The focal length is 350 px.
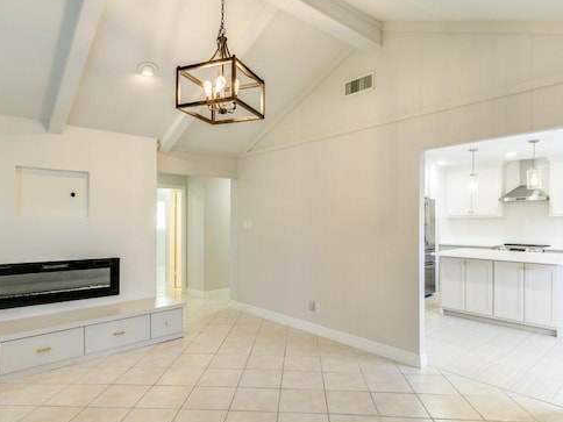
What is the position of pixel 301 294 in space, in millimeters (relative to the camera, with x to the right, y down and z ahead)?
(276, 1150, 4699)

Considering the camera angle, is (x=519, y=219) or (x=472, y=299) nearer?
(x=472, y=299)

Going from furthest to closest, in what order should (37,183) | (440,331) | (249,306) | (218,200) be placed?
1. (218,200)
2. (249,306)
3. (440,331)
4. (37,183)

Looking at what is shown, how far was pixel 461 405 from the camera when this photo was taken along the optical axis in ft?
9.02

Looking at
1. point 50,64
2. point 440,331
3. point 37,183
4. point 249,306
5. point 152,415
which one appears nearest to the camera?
point 152,415

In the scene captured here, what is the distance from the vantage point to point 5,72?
10.3 feet

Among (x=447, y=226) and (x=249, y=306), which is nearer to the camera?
(x=249, y=306)

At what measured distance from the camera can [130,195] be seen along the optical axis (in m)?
4.43

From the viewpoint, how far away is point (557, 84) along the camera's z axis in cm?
271

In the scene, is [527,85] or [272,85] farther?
[272,85]

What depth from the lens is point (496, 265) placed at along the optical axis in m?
4.87

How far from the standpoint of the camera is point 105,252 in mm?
4203

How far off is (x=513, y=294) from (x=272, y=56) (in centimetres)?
436

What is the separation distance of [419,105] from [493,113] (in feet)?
2.26

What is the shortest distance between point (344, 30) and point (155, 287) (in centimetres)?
382

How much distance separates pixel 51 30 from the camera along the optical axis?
2903mm

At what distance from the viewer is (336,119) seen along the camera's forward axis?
4.29 meters

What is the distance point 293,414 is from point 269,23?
3539mm

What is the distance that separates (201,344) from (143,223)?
1.73m

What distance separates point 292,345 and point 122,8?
376 centimetres

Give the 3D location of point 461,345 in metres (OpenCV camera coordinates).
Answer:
(2.12, 1.60, 4.08)

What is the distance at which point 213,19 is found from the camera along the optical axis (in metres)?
3.34

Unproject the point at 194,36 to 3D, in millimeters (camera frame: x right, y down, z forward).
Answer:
(-836, -1671, 3406)
